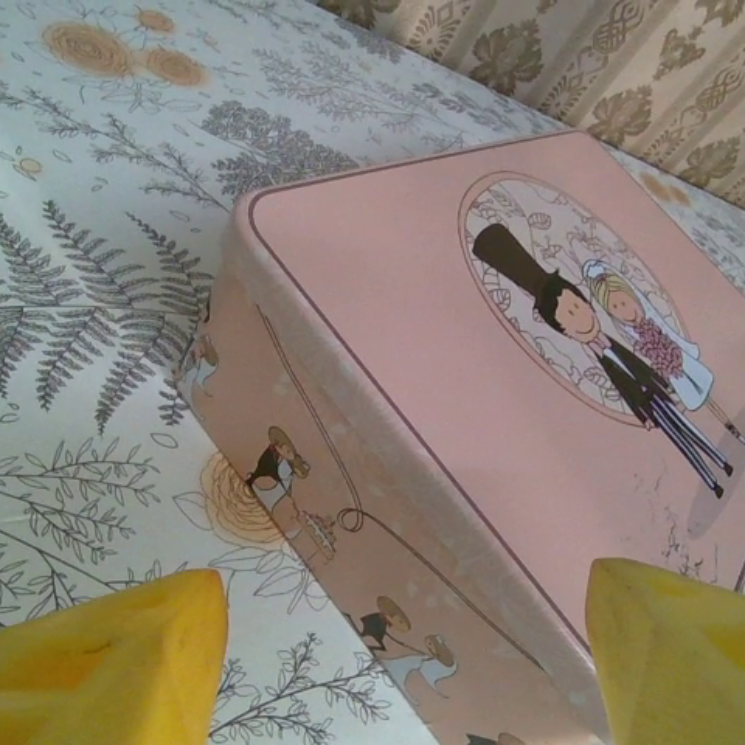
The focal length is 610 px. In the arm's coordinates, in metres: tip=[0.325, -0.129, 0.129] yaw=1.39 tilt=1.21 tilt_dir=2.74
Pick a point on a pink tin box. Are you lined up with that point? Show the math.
Pink tin box: pixel (485, 381)
Spot straight below the gripper: (210, 720)
Error right in the picture ≈ 0.041 m
Error up in the picture ≈ 0.075 m
Picture right, in the arm's axes = (cos(yaw), sin(yaw)) = (cos(1.39), sin(1.39)) = (0.180, 0.984)
Picture up, in the arm's axes = (-sin(yaw), cos(yaw)) = (-0.984, 0.180)
Move = error right × picture right + error up × picture up = 0.041 × (0.180, 0.984) + 0.075 × (-0.984, 0.180) = (-0.066, 0.054) m
New position = tip + move = (0.325, -0.129) + (-0.066, 0.054) = (0.259, -0.075) m
Length of the move = √((-0.066)² + 0.054²) = 0.085 m
Lined up (within 0.02 m)? 0.085 ≥ 0.02, so no
